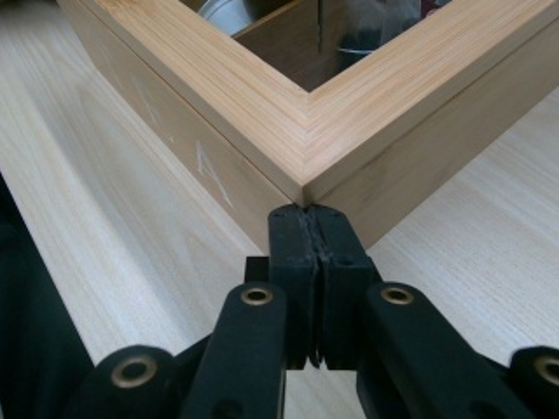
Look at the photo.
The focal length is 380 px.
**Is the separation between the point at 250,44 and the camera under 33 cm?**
Yes.

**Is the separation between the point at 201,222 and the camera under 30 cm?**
Yes.

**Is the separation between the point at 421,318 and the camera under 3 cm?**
No.

